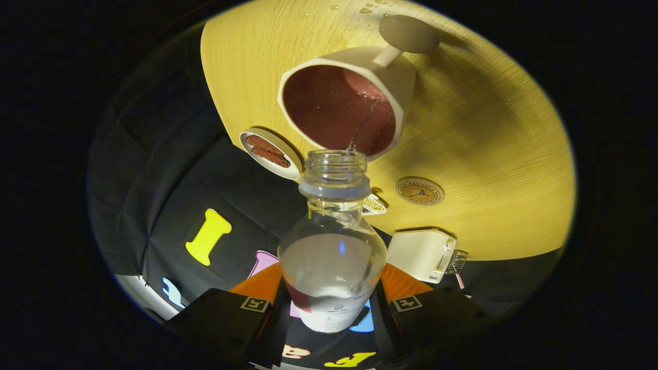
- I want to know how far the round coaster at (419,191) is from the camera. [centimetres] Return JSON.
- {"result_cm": 28.3}
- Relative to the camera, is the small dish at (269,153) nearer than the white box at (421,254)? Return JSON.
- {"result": false}
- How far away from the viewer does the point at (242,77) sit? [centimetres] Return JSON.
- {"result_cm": 19.2}
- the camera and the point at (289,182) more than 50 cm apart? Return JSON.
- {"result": true}
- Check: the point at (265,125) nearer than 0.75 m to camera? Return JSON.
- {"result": true}
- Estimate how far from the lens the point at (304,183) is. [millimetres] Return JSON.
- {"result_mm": 80}
